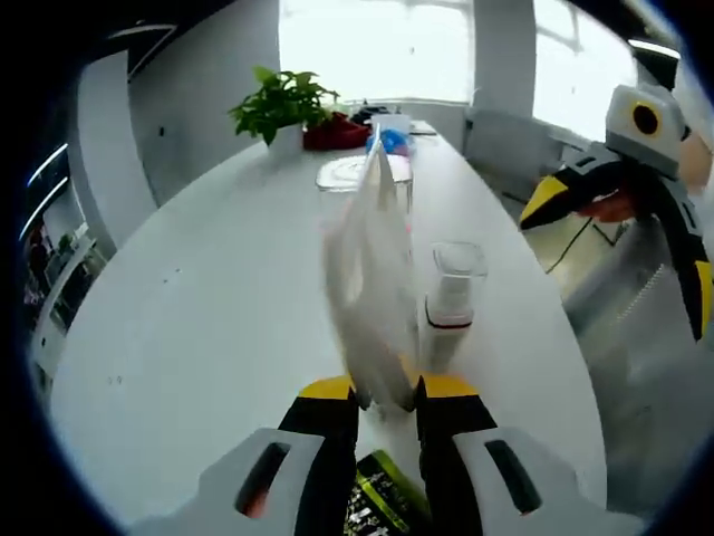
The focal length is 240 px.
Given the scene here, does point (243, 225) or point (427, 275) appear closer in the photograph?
point (427, 275)

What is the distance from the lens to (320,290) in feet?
0.883

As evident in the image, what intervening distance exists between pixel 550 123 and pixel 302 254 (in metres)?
2.564

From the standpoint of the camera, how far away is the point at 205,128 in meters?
1.588

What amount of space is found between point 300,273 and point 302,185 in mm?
319

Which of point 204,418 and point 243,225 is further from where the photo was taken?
point 243,225

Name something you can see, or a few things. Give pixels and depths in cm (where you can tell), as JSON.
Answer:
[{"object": "soft white squeeze tube", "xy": [368, 290]}, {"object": "white oval bench", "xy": [202, 323], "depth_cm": 23.3}, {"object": "green potted plant", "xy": [281, 106], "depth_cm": 55.8}, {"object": "red band", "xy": [457, 326]}]

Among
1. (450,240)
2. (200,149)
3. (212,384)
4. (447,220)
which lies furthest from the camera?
(200,149)

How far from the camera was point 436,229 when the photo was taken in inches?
13.80

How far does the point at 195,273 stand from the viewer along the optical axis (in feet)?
0.998

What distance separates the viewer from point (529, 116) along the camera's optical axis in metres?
1.484

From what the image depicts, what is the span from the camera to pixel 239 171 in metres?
0.729

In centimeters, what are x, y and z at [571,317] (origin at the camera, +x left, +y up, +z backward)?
(-23.2, -5.1, -21.3)

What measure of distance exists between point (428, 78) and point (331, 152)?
1.581 meters

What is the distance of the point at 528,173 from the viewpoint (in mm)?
1077

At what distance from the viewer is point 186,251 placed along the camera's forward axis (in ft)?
1.164

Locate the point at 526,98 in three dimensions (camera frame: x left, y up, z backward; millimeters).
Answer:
(-1323, 1597, -1374)

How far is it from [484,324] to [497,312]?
24mm
